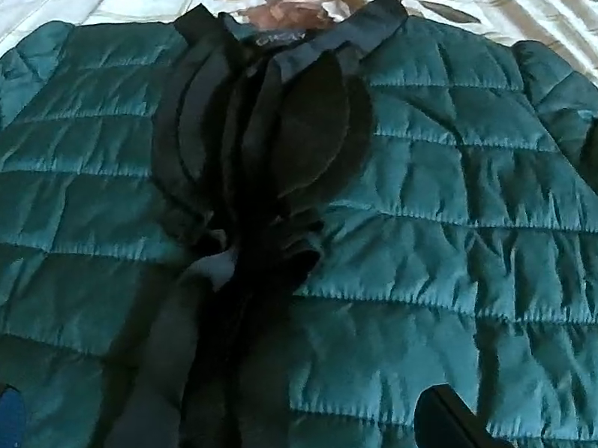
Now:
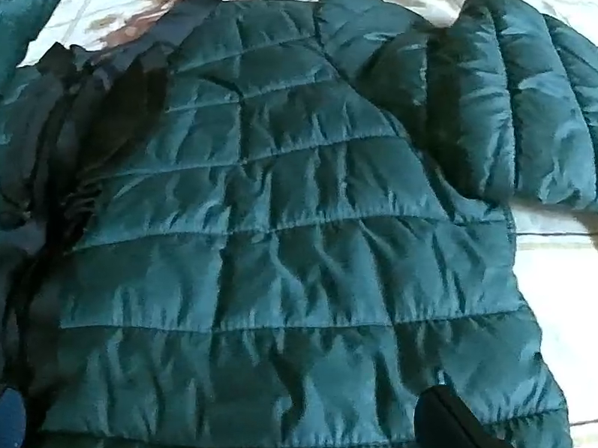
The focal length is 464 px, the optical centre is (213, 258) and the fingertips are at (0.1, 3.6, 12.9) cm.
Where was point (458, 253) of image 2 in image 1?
out of view
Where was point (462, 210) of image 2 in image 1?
out of view
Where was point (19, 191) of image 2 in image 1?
[189, 193]
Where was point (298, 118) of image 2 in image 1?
[532, 191]
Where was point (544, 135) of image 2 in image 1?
out of view
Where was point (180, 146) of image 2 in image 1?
[403, 186]
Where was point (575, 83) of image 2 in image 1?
out of view
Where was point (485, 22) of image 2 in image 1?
out of view
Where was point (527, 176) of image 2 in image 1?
out of view
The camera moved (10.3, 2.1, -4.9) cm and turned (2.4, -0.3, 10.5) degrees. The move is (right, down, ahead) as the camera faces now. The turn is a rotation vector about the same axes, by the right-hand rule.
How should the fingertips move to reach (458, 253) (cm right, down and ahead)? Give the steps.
Match in image 1: out of view, so can't triangulate
Estimated depth: about 16.9 cm
Right of the camera: about 9.9 cm
Down from the camera: about -0.2 cm
From the fingertips = (right, down, depth) - fingertips = (9.9, -0.2, 16.9) - (0.1, 3.6, 12.9) = (9.8, -3.8, 4.0) cm
If I closed now, would that point be between the fingertips? no
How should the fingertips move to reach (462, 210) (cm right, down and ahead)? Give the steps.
Match in image 1: out of view, so can't triangulate
Estimated depth: about 18.2 cm
Right of the camera: about 10.9 cm
Down from the camera: about -2.1 cm
From the fingertips = (right, down, depth) - fingertips = (10.9, -2.1, 18.2) - (0.1, 3.6, 12.9) = (10.8, -5.7, 5.3) cm
If I closed now, would that point be between the fingertips? no
